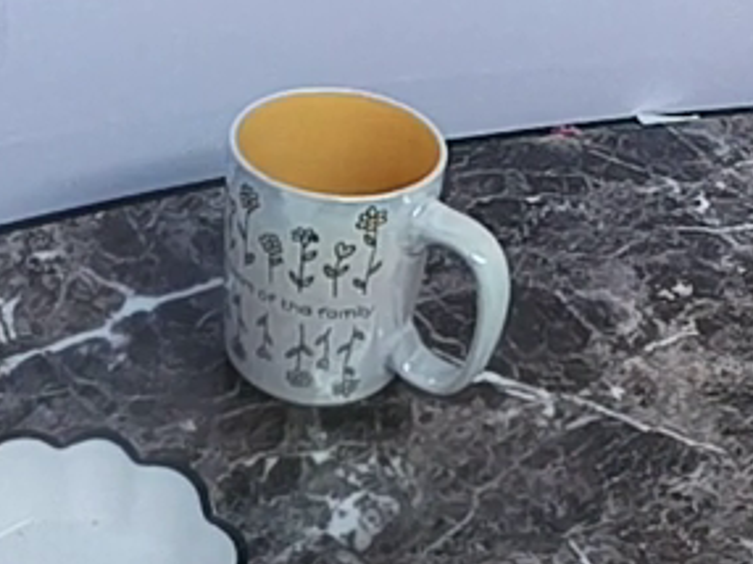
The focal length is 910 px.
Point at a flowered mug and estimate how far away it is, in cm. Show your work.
Pixel: (351, 336)
Edge pixels: (368, 93), (368, 394)
Apparent span = 394 - 93 = 301 px
Physical span ≈ 13.2 cm
Distance = focal length * physical span / apparent span = 910 * 13.2 / 301 = 39.9 cm
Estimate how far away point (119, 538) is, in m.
0.33
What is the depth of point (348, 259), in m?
0.34
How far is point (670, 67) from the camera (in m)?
0.66
